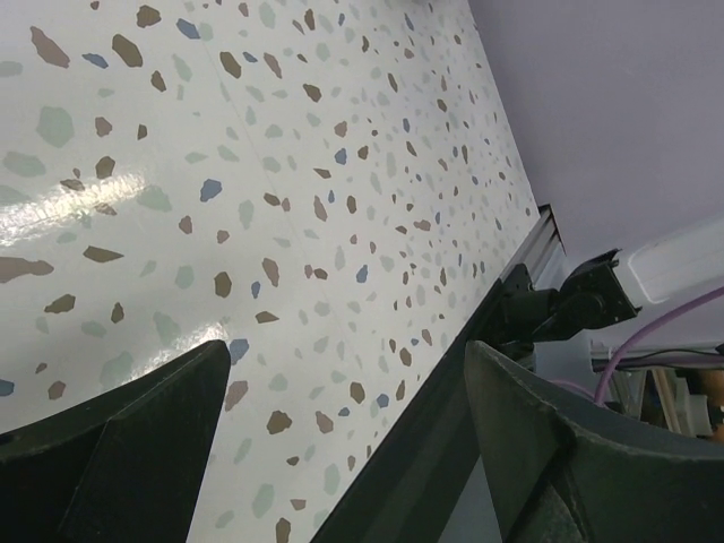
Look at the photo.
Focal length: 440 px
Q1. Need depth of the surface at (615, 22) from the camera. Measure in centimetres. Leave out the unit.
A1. 59.7

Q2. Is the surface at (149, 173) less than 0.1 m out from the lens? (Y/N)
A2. N

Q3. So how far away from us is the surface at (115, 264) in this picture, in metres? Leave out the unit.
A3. 0.229

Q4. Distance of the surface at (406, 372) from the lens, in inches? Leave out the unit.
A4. 15.8

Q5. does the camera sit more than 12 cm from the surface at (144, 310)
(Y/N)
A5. Y

